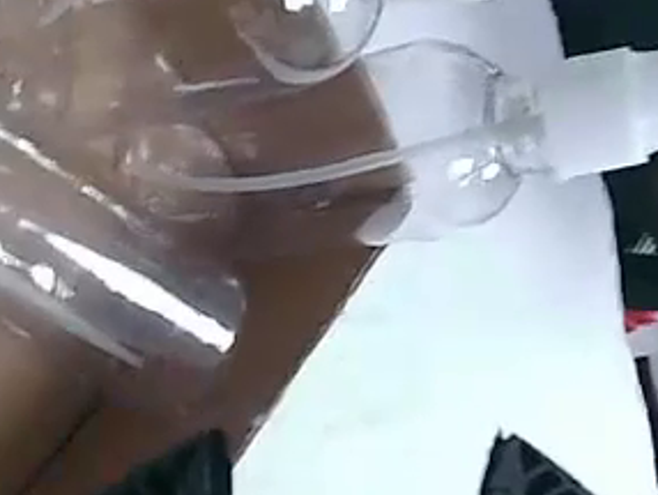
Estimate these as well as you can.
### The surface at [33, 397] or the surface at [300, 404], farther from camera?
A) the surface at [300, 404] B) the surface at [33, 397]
A) the surface at [300, 404]

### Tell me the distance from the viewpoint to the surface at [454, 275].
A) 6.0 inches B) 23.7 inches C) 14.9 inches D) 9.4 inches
C) 14.9 inches

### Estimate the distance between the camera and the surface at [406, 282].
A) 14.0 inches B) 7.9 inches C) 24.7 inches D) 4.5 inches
A) 14.0 inches

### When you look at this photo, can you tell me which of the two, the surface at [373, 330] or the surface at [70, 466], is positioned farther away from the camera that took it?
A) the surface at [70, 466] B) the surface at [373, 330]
B) the surface at [373, 330]

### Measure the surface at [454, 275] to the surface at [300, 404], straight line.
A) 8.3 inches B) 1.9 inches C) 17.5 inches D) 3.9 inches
D) 3.9 inches

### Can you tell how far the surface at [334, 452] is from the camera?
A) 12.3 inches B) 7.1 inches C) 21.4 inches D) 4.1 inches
A) 12.3 inches

